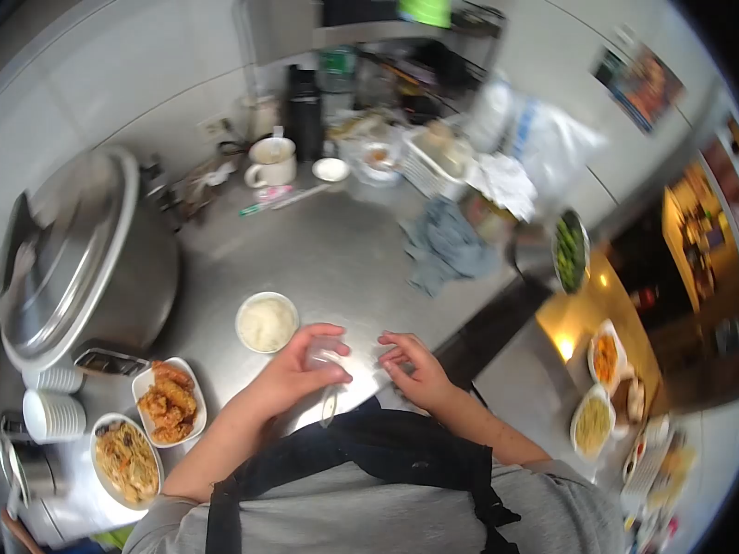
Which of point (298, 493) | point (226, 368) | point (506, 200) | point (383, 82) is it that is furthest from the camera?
point (383, 82)

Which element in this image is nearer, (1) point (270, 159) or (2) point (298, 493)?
(2) point (298, 493)

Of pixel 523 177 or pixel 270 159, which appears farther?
pixel 270 159

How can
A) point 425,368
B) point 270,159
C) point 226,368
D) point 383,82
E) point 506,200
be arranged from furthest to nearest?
1. point 383,82
2. point 270,159
3. point 506,200
4. point 226,368
5. point 425,368

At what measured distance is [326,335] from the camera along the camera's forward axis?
327 mm

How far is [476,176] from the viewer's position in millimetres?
516

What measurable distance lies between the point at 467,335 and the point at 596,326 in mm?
639

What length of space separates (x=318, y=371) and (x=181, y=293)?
15.34 inches

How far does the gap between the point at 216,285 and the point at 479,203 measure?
1.868 feet

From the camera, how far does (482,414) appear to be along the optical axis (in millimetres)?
355

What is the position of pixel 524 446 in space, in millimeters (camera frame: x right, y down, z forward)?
(238, 245, 322)

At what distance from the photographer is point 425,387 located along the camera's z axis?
368 mm

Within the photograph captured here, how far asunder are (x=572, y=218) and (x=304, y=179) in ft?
2.129

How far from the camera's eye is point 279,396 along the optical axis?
0.275 m

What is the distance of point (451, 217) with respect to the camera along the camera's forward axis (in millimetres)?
583

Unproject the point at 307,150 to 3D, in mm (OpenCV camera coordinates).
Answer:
(-145, -310, 636)

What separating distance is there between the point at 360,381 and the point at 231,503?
32.3cm

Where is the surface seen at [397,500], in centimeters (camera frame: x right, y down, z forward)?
(2.8, 18.1, 17.8)

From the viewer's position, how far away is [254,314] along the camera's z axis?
429 millimetres

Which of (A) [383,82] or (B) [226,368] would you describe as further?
(A) [383,82]

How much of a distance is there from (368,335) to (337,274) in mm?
133

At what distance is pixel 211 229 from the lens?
0.559 m

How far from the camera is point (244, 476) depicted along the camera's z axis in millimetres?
198
